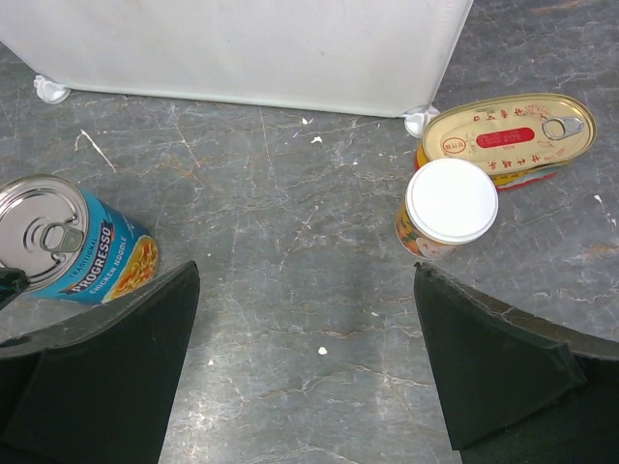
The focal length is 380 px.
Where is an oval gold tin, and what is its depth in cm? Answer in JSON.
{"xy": [518, 137], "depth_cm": 32.4}
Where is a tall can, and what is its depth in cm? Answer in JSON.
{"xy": [80, 250], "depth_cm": 25.1}
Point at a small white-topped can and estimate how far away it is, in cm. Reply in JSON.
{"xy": [450, 205], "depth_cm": 27.5}
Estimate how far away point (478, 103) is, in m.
0.331
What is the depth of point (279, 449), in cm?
30.6
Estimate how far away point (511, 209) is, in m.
0.347
